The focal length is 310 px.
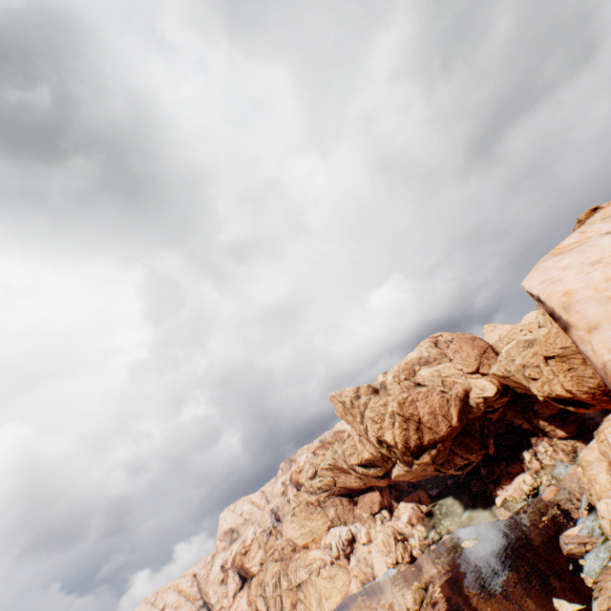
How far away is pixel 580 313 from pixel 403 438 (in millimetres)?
71742

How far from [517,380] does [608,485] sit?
23240 millimetres

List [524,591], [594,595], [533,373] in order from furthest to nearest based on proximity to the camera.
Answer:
[533,373], [524,591], [594,595]

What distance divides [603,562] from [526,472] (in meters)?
39.1

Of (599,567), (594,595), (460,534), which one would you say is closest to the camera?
(594,595)

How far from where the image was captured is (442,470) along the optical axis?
7706cm

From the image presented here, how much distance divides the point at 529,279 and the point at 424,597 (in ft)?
255

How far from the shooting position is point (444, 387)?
76.9 metres

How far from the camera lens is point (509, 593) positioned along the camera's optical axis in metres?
46.2

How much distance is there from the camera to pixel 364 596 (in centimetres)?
7706

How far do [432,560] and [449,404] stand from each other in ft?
121

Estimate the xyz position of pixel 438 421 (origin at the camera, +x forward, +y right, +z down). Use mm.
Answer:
(69438, 30270, 26365)

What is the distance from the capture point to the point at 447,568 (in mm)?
64125

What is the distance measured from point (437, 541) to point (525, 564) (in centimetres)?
3501

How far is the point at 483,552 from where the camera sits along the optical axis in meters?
61.1

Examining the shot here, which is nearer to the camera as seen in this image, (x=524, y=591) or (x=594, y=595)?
(x=594, y=595)

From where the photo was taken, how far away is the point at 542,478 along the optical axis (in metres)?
71.8

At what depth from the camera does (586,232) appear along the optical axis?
9781mm

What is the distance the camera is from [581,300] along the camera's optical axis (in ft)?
22.2

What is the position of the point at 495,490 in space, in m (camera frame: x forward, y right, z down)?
(75.56, 46.87, 45.69)

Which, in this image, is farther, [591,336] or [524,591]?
[524,591]

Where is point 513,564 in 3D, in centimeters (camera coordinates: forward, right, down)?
(5172, 3515, 4388)

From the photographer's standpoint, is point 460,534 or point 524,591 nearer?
point 524,591
